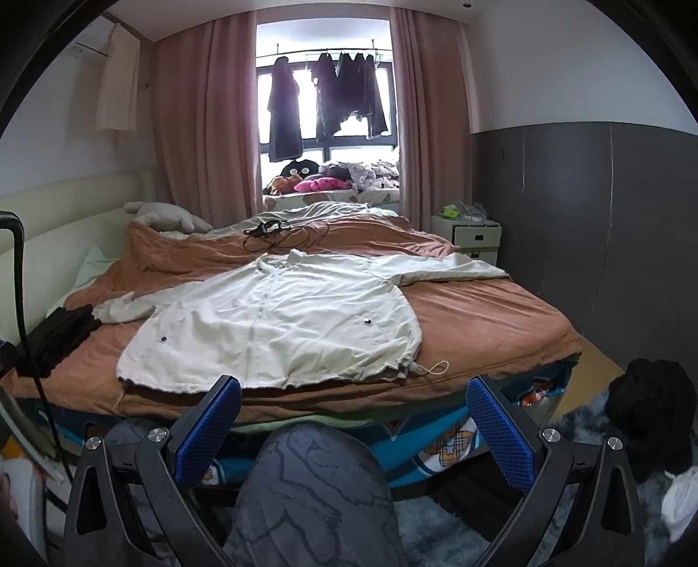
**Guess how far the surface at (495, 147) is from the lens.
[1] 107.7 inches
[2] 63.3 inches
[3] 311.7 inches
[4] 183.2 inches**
[2] 63.3 inches

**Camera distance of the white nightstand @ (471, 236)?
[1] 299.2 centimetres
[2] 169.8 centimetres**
[2] 169.8 centimetres

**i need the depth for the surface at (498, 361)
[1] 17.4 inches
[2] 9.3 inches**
[1] 17.4 inches

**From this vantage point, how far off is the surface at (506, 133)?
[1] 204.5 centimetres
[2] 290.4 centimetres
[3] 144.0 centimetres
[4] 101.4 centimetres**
[3] 144.0 centimetres

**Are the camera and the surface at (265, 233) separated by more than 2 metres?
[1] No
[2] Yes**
[1] No

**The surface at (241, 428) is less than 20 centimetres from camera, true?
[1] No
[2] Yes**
[1] No

